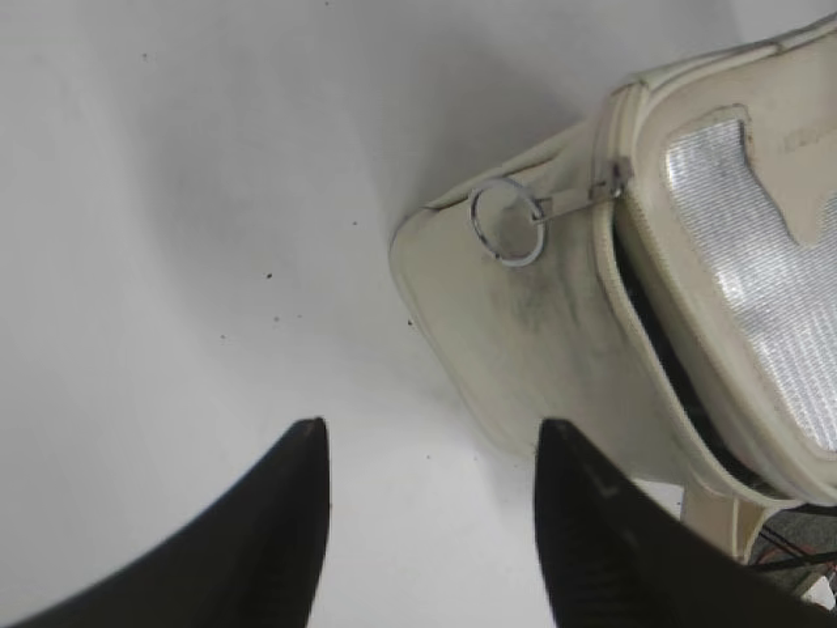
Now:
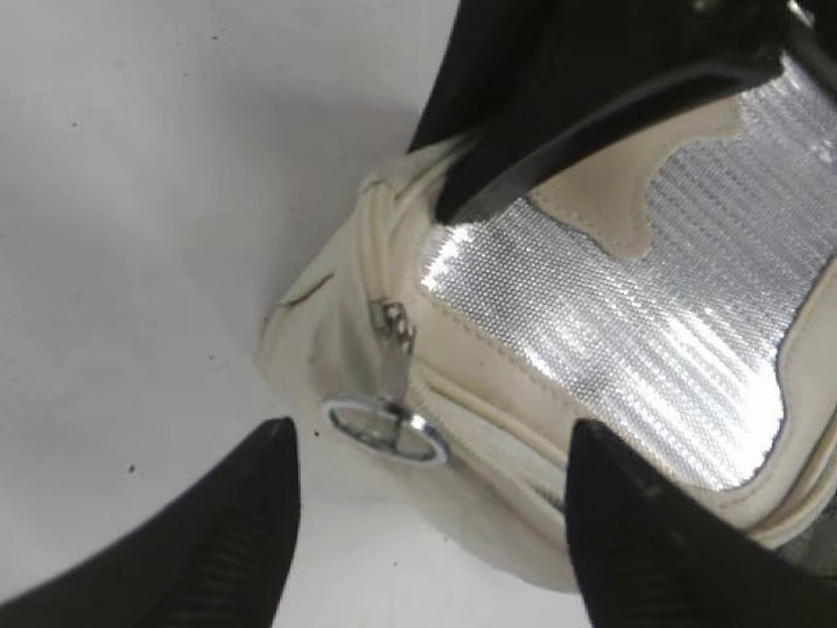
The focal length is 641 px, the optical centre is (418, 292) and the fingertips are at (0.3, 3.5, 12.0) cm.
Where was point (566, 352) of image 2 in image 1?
[745, 286]
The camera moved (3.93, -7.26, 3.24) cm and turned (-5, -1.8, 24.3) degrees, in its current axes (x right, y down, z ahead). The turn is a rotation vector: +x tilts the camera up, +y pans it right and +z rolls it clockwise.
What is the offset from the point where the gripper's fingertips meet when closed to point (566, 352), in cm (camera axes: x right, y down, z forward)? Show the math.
Match in image 1: (745, 286)
Lens distortion: small
With the camera's turn undone = (745, 286) rotated by (5, 1.8, -24.3) degrees = (731, 88)
Parallax in y = 88 − 352 = -264 px
Pixels from centre = 88 − 292 = -204 px
Depth = (focal length × move down − pixels from centre × move ahead) ÷ parallax = (641 × (-7.26) − (-204) × 3.24) ÷ (-264) = (-4653.66 − (-660.96)) ÷ (-264) = -3992.7 ÷ (-264) = 15.1 cm
Right of the camera = (x − centre x) × depth ÷ focal length = (566 − 418) × 15.1 ÷ 641 = 3.5 cm
Down from the camera = (y − centre y) × depth ÷ focal length = (352 − 292) × 15.1 ÷ 641 = 1.4 cm
Offset = (right, down, depth) − fingertips = (3.5, 1.4, 15.1) − (0.3, 3.5, 12.0) = (3.2, -2.1, 3.1) cm
Between the fingers? no
